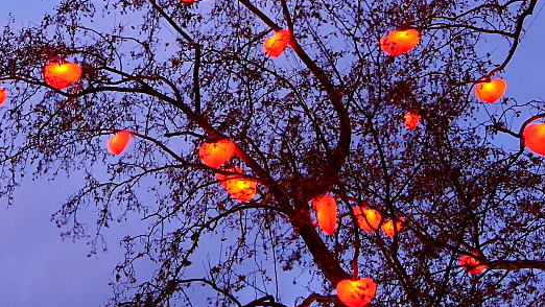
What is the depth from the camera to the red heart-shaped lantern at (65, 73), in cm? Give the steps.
Opposite edges: (42, 73), (82, 73)
Actual size parallel to the image plane ≈ 32.3 cm
Size in pixels = 82 − 42 = 40 px
Focal length ≈ 960 px
Depth = focal length × actual size / size in pixels = 960 × 32.3 / 40 = 775.2 cm
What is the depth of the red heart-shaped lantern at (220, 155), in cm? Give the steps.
Opposite edges: (197, 151), (237, 151)
Actual size parallel to the image plane ≈ 29.9 cm
Size in pixels = 237 − 197 = 40 px
Depth = focal length × actual size / size in pixels = 960 × 29.9 / 40 = 717.6 cm
